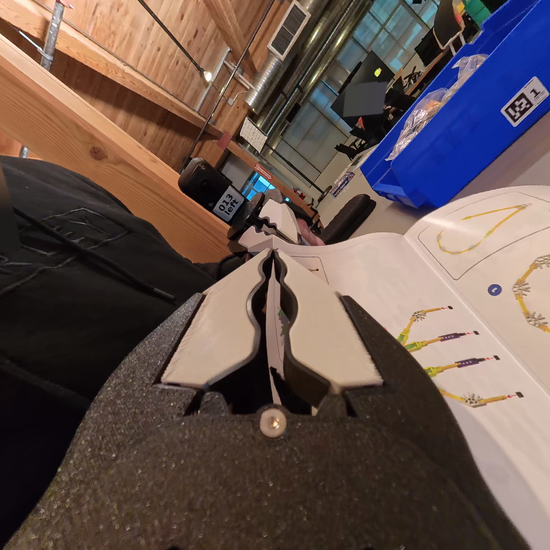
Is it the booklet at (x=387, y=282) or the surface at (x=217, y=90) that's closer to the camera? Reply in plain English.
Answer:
Of the surface at (x=217, y=90) and the booklet at (x=387, y=282), the one nearer the lens is the booklet at (x=387, y=282).
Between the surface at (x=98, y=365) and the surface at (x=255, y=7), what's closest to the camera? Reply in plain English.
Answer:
Out of the surface at (x=98, y=365) and the surface at (x=255, y=7), closest to the camera is the surface at (x=98, y=365).
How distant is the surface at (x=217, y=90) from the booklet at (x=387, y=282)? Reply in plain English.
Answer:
Straight-line distance, the booklet at (x=387, y=282) to the surface at (x=217, y=90): 5.500 metres.
